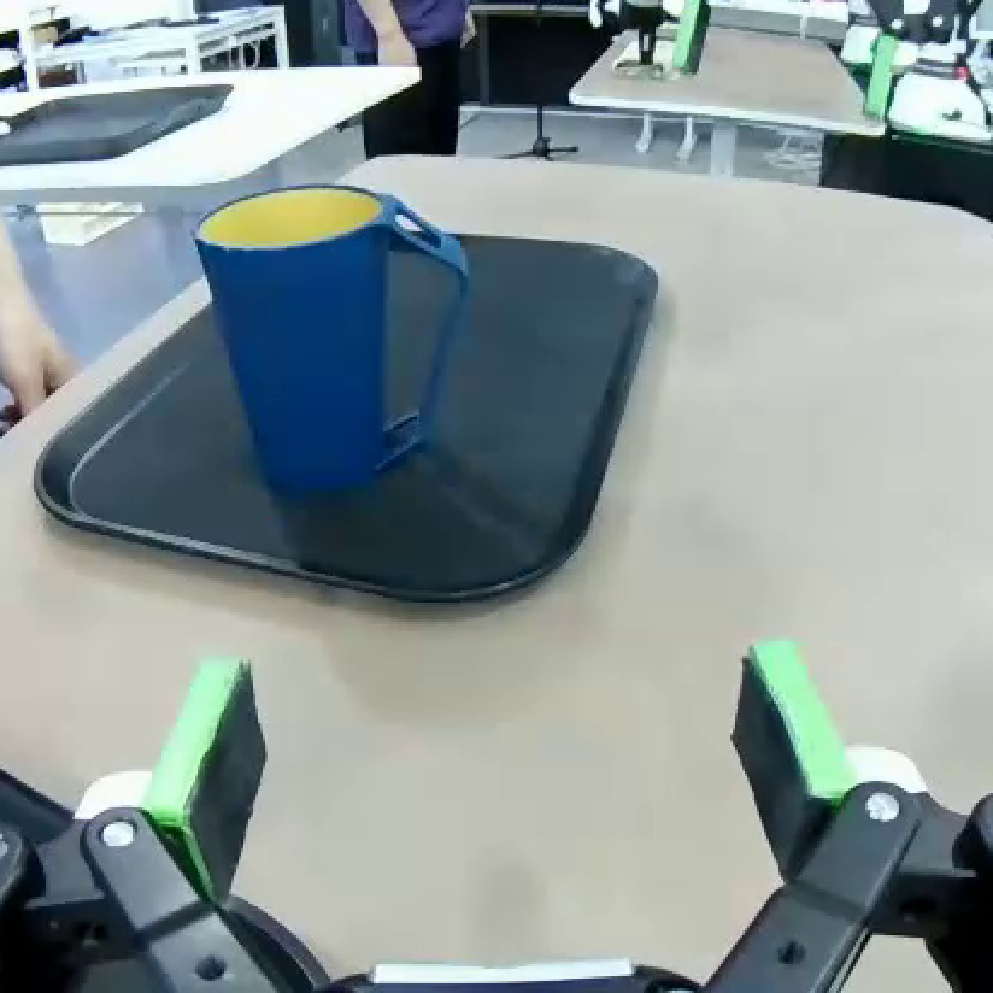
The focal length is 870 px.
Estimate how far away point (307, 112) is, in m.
1.087
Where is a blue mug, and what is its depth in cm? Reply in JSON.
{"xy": [292, 259], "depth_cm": 31.4}
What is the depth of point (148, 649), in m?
0.306
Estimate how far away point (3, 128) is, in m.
1.101
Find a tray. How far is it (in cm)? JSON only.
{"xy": [480, 512], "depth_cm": 36.5}
